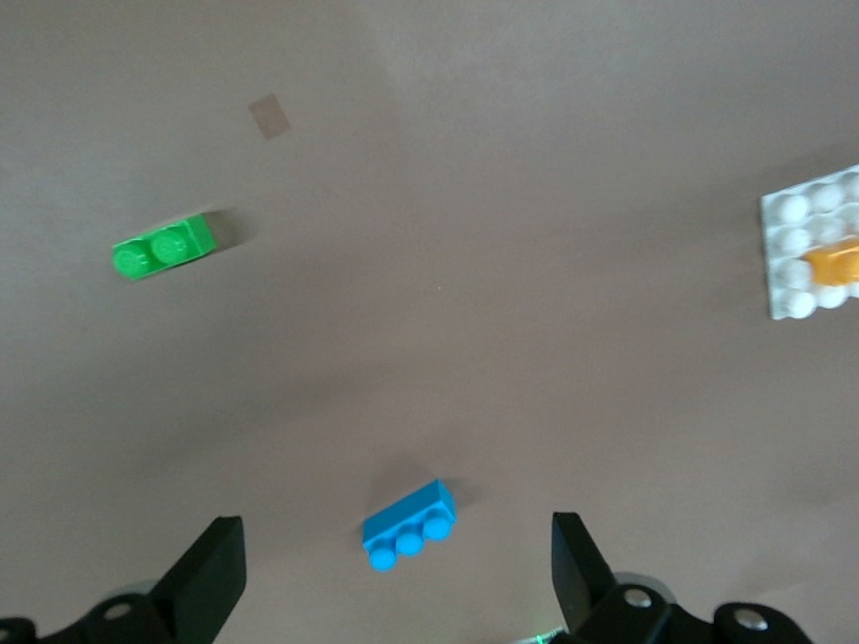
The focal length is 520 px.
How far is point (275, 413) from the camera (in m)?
0.505
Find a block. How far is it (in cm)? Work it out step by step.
Location: (419, 517)
Opposite edges: (366, 551), (453, 501)
Apparent size = sqrt((453 - 366)^2 + (551 - 501)^2) = 100 px
Real size: about 9.9 cm
Distance = focal length * real size / apparent size = 520 * 9.9 / 100 = 51.5 cm
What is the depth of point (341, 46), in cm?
40.8
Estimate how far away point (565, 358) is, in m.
0.513
